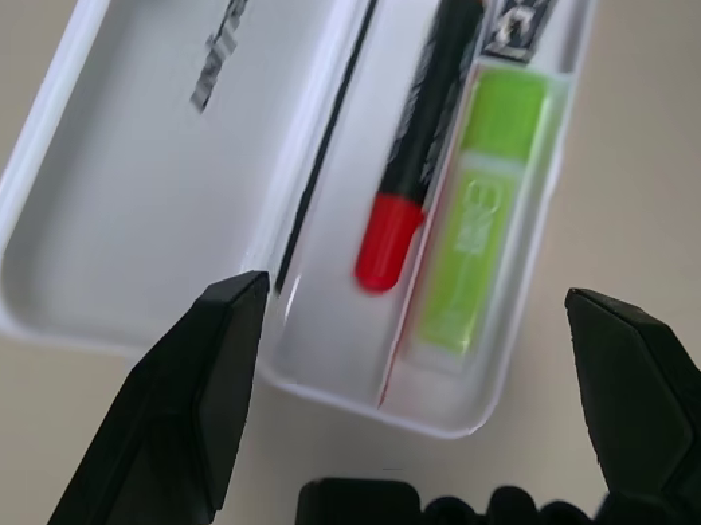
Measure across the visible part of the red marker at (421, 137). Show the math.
Real size ≈ 1.7 cm
Edge pixels: (397, 130), (443, 144)
Size in pixels = √((443 - 397)² + (144 - 130)²) = 48 px
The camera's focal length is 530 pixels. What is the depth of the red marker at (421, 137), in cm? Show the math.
Distance = focal length × real size / size in pixels = 530 × 1.7 / 48 = 18.8 cm
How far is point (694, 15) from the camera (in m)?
0.212
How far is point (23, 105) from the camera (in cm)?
23.1
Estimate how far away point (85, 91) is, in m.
0.119
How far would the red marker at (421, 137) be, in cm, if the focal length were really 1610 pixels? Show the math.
Distance = focal length × real size / size in pixels = 1610 × 1.7 / 48 = 57.0 cm
